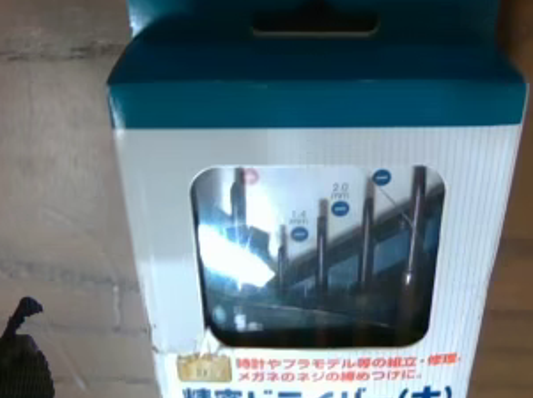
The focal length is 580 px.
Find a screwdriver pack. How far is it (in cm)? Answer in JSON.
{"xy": [317, 92], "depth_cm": 10.2}
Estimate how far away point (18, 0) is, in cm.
11.3
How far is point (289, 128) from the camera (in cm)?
10.4
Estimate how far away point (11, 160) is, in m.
0.128
